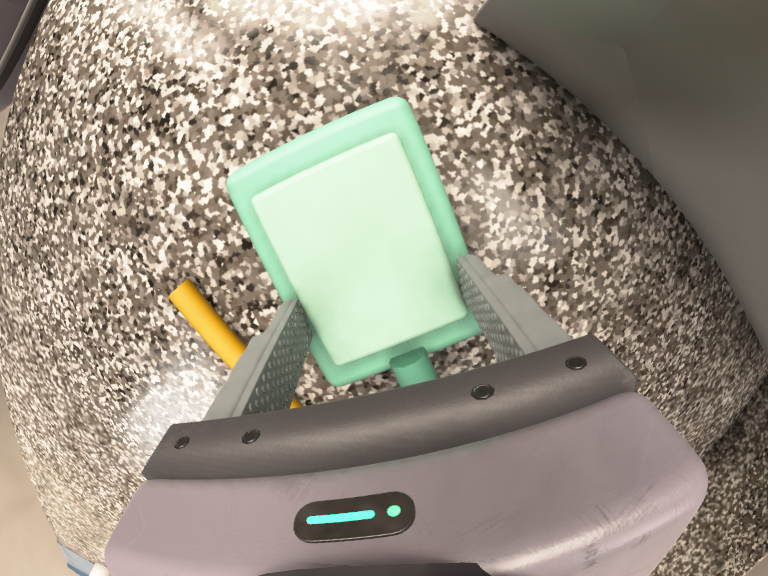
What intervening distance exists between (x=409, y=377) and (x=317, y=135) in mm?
134

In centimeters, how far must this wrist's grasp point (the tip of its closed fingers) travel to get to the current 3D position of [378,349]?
2.8

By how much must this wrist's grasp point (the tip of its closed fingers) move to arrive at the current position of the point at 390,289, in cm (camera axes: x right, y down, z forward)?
(0.5, -0.5, -0.7)

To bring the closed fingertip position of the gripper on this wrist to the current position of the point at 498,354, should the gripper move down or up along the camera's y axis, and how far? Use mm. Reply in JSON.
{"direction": "down", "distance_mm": 19}

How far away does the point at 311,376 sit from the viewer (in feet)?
0.826

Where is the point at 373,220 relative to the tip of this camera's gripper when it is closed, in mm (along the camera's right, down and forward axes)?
(-4, -38, -18)

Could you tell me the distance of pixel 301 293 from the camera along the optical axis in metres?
0.178

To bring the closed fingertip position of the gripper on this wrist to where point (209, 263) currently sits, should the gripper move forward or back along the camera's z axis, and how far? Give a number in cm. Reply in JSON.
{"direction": "forward", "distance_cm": 3.3}

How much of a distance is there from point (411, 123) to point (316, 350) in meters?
0.132

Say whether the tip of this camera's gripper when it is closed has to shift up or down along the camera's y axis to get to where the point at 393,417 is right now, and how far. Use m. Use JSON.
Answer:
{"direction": "down", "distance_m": 0.020}

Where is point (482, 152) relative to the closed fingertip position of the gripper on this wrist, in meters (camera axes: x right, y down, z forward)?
(0.061, -0.087, 0.012)

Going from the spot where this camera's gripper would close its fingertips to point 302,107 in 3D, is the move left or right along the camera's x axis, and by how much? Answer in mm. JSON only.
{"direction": "left", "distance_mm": 47}

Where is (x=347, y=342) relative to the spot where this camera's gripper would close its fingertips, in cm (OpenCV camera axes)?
(-1.8, 2.4, 0.3)

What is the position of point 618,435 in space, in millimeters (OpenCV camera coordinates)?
(37, 23, 44)

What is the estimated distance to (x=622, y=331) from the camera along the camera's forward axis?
0.806ft

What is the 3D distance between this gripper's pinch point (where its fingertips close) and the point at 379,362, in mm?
40

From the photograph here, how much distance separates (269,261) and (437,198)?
0.092 m

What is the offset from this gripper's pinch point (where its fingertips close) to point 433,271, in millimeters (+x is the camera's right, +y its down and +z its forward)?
(26, -14, -9)

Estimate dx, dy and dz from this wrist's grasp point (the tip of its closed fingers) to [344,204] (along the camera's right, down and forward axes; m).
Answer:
(-0.018, -0.045, -0.021)

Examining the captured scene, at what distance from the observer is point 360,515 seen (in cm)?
4.5
